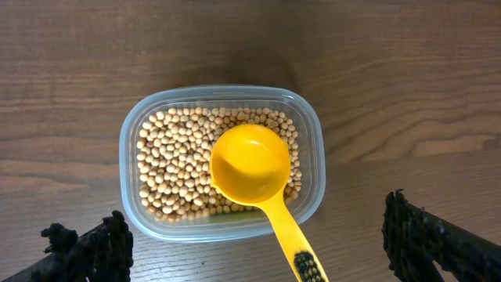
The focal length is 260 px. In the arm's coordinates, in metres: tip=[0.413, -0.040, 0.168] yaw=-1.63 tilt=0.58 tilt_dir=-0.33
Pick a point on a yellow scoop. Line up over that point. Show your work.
Yellow scoop: pixel (249, 157)
Where the gripper would land: (222, 198)
Offset right in the picture: about 0.021 m
Offset up in the picture: about 0.034 m
Picture right, in the arm's axes = (cos(yaw), sin(yaw)) = (cos(-1.63), sin(-1.63)) = (-0.059, -0.998)
Picture up, in the arm's axes = (-sin(yaw), cos(yaw)) = (0.998, -0.059)
Move = offset right * picture right + offset up * picture up = 0.021 * (-0.059, -0.998) + 0.034 * (0.998, -0.059) = (0.033, -0.023) m
Target = tip + move = (0.413, -0.040) + (0.033, -0.023) = (0.446, -0.063) m
Length of the move = sqrt(0.033^2 + (-0.023)^2) = 0.040 m
Lined up already (within 0.02 m)? 0.040 >= 0.02, so no
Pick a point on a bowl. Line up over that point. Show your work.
Bowl: pixel (225, 226)
Where the gripper would land: (222, 198)
Offset right in the picture: about 0.001 m
Offset up in the picture: about -0.021 m
Picture right, in the arm's axes = (cos(yaw), sin(yaw)) = (cos(-1.63), sin(-1.63)) = (-0.059, -0.998)
Picture up, in the arm's axes = (-sin(yaw), cos(yaw)) = (0.998, -0.059)
Move = offset right * picture right + offset up * picture up = 0.001 * (-0.059, -0.998) + (-0.021) * (0.998, -0.059) = (-0.021, 0.000) m
Target = tip + move = (0.413, -0.040) + (-0.021, 0.000) = (0.392, -0.040) m
Length of the move = sqrt((-0.021)^2 + 0.000^2) = 0.021 m
Lined up already (within 0.02 m)? 0.021 >= 0.02, so no
